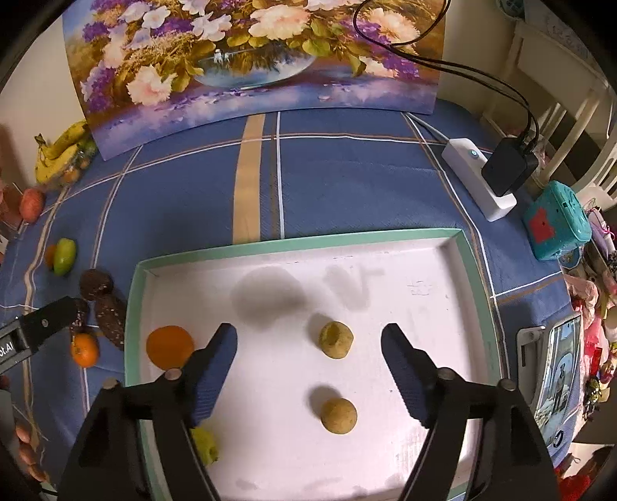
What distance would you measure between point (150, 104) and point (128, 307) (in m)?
0.301

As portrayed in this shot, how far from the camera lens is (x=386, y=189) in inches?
8.82

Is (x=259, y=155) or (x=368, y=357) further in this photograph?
(x=259, y=155)

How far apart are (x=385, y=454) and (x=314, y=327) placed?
121 millimetres

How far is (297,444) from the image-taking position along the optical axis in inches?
5.42

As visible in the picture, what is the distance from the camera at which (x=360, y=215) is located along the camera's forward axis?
21.0 centimetres

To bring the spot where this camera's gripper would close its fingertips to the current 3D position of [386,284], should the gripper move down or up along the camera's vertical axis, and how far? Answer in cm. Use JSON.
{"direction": "up", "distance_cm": 2.0}

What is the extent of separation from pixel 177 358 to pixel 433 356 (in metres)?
0.193

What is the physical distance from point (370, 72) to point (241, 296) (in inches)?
13.10

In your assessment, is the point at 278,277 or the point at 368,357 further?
the point at 278,277

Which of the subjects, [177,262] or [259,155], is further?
[259,155]

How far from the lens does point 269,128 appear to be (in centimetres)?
26.9

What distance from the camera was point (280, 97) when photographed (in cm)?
27.2

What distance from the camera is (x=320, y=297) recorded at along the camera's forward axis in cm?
18.3

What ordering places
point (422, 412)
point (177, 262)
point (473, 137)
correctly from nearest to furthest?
1. point (422, 412)
2. point (177, 262)
3. point (473, 137)

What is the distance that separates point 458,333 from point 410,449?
0.346ft

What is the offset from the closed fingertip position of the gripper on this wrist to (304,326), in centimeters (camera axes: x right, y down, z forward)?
(-0.3, 1.0, 4.5)

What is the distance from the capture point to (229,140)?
0.857ft

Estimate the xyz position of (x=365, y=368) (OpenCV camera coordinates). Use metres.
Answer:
(0.043, 0.077, 0.160)

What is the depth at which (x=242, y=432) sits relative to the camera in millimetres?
141

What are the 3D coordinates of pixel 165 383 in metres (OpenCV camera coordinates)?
(-0.049, 0.041, 0.064)

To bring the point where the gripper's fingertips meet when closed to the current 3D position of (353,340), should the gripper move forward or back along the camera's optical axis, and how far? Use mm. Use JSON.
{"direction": "forward", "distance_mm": 40}

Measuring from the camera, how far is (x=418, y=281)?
0.186 metres

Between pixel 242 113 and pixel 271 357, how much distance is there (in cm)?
31.9

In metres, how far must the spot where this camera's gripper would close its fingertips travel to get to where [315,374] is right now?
0.054

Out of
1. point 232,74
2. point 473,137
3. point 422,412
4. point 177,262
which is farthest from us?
point 473,137

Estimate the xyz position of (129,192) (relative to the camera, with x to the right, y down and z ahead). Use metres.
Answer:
(-0.234, -0.095, 0.237)
